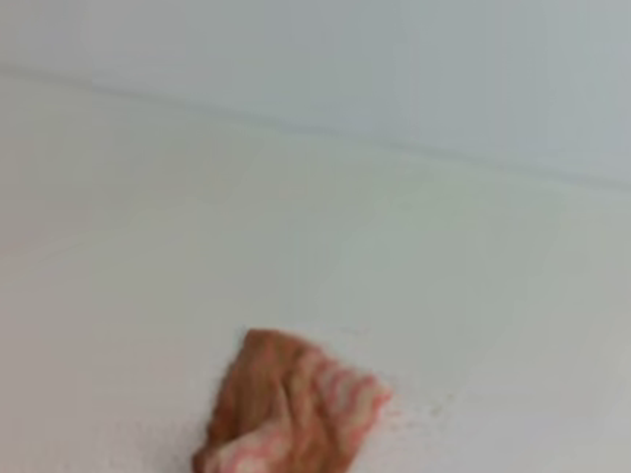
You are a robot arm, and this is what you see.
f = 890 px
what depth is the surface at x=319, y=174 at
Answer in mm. 719 mm.
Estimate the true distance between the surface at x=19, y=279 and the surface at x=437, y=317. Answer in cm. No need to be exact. 28 cm.
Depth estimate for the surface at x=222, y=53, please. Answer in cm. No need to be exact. 74 cm.
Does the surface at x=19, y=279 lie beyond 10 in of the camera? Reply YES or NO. YES.
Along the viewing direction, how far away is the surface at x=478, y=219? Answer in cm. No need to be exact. 68 cm.
